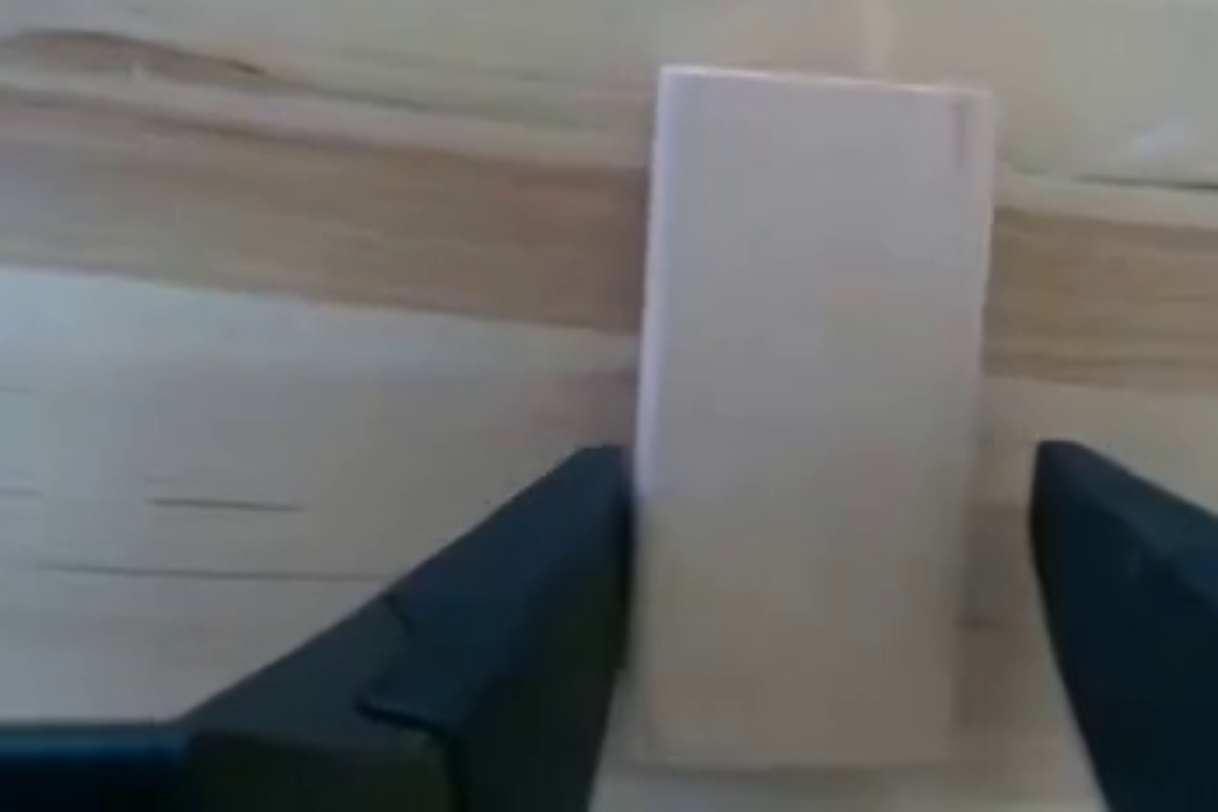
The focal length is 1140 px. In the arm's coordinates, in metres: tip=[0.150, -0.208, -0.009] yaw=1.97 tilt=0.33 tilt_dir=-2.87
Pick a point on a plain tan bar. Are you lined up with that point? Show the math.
Plain tan bar: at (817, 330)
Spot straight below the gripper: (847, 488)
Gap right in the image ~ -0.003 m
Gap up in the image ~ 0.015 m
Image right, in the arm's axes = (cos(yaw), sin(yaw)) = (cos(1.97), sin(1.97)) = (-0.389, 0.921)
Image up, in the arm's axes = (-sin(yaw), cos(yaw)) = (-0.921, -0.389)
Move = gap right * image right + gap up * image up = -0.003 * (-0.389, 0.921) + 0.015 * (-0.921, -0.389) = (-0.013, -0.009) m
Goal = tip + move = (0.150, -0.208) + (-0.013, -0.009) = (0.137, -0.217) m
Distance to move = sqrt((-0.013)**2 + (-0.009)**2) = 0.016 m
Lined up (within 0.02 m)? 0.016 < 0.02, so yes
